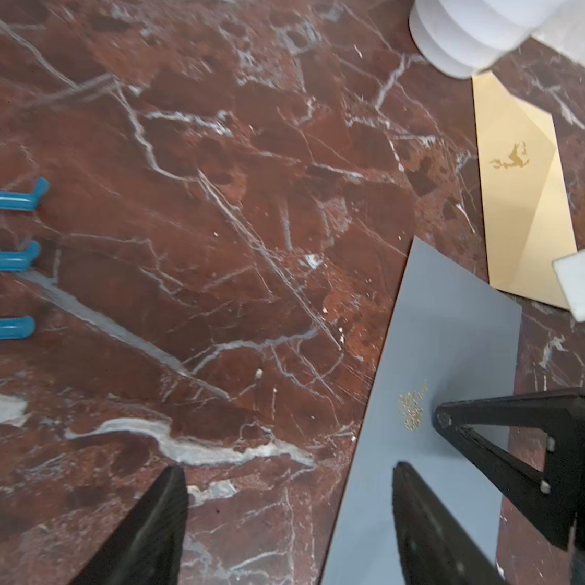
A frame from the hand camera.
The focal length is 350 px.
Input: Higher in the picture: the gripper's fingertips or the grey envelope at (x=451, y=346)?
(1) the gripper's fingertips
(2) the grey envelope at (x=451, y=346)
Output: 2
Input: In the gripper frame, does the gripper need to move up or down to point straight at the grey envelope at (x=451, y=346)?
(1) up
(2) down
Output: 2
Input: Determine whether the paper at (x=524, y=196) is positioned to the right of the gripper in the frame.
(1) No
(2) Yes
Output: 2
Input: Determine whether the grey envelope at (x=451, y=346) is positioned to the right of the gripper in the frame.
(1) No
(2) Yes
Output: 2
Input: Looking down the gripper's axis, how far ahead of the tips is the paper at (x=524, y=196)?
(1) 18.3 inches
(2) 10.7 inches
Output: 2
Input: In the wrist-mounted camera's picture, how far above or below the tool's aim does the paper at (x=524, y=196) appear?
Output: 0.3 inches up
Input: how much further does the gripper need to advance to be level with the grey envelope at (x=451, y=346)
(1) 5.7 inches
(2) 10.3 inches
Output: 1
